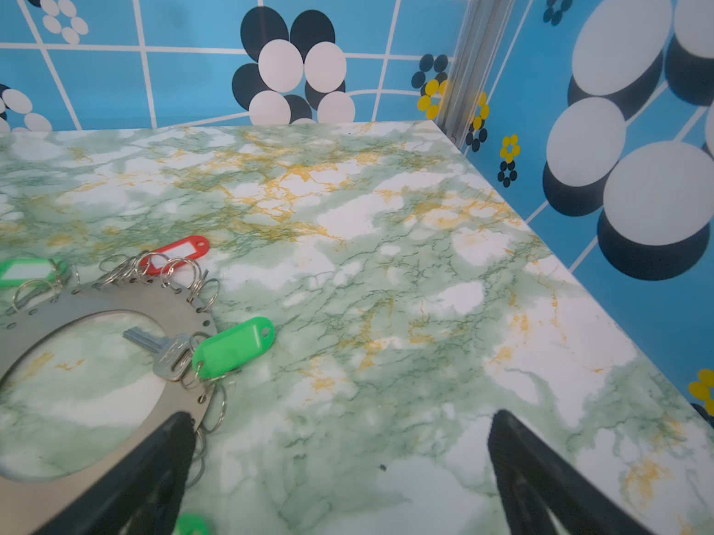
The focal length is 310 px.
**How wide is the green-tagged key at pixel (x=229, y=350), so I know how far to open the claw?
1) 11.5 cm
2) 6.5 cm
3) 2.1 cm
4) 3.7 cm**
3)

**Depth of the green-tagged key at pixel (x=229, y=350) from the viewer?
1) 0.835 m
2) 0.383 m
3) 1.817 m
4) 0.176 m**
4)

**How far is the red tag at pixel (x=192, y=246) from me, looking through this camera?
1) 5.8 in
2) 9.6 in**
2)

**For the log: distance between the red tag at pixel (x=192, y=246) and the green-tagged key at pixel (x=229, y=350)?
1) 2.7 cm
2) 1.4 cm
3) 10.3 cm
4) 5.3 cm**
3)

